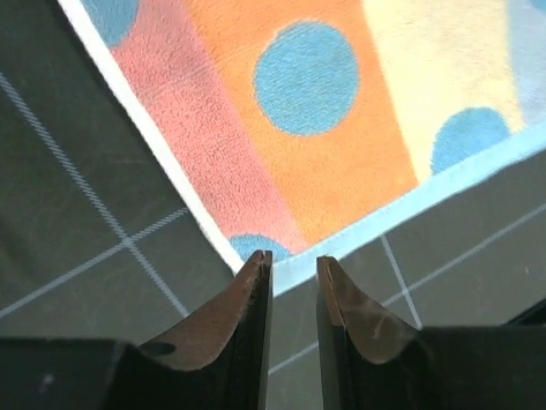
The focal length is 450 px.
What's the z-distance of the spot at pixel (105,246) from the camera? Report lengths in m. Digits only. 0.199
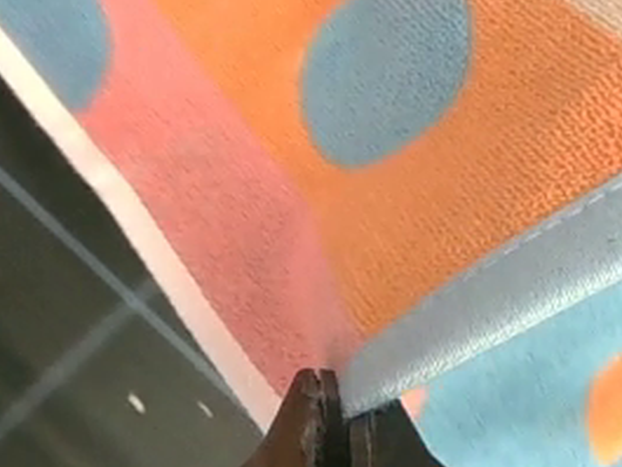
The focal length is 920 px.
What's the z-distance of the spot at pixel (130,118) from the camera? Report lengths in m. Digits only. 0.203
